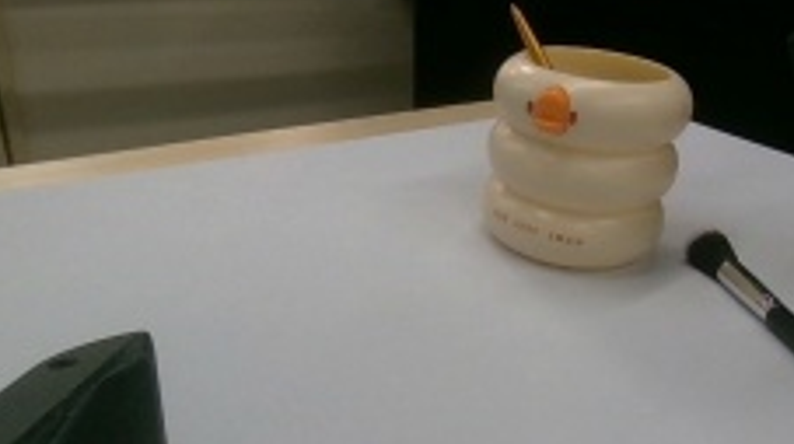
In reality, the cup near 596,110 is 0.099 m wide.
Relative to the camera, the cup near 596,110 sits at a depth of 0.356 m.
